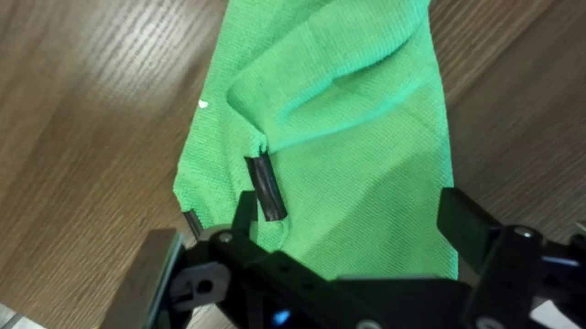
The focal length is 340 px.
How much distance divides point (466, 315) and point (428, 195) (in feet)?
0.426

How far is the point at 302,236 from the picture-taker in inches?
8.43

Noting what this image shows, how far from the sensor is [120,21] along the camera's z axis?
0.622 ft

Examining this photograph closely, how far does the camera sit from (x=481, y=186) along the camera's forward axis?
220 mm

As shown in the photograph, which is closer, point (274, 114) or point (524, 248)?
point (524, 248)

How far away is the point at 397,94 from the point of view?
182 millimetres

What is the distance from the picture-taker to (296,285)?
84mm

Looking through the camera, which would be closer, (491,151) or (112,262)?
(491,151)

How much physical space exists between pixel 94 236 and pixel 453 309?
0.804 feet

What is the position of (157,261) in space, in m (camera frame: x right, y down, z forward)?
(-0.040, 0.028, 0.099)

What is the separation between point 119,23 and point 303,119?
117mm

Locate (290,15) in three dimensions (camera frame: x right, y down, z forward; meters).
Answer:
(-0.002, -0.079, 0.177)

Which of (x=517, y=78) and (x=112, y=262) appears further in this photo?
(x=112, y=262)

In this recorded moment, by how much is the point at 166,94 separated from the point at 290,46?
82 millimetres

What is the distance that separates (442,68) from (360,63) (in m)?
0.051

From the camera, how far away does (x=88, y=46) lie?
0.195m

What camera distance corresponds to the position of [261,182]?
201mm

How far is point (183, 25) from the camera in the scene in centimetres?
18.9

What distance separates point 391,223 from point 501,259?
0.109m

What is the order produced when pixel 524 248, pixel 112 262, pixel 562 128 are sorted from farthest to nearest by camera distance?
pixel 112 262 → pixel 562 128 → pixel 524 248

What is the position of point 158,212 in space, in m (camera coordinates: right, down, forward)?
(-0.095, 0.032, 0.235)

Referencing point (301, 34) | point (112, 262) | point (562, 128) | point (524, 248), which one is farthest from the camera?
point (112, 262)

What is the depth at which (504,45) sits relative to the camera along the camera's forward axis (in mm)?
187
